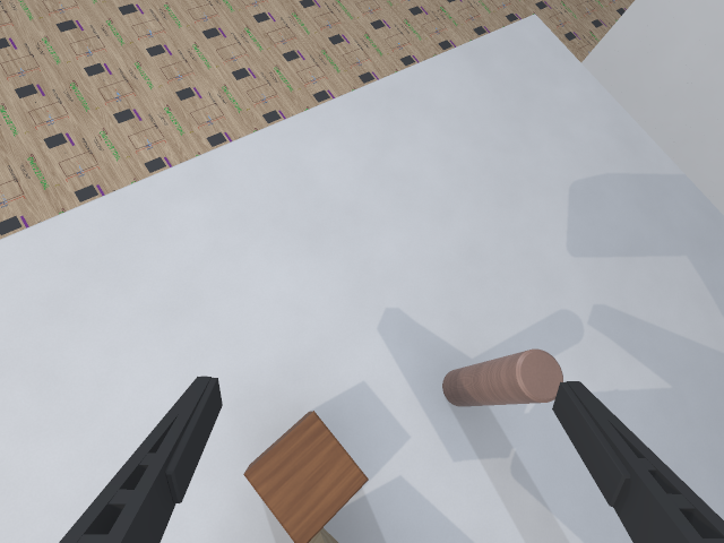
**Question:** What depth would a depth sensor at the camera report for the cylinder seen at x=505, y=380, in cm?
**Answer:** 15.2 centimeters

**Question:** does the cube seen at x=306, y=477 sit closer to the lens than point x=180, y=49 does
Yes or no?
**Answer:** Yes

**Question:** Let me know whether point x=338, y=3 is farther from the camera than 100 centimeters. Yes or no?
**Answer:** Yes

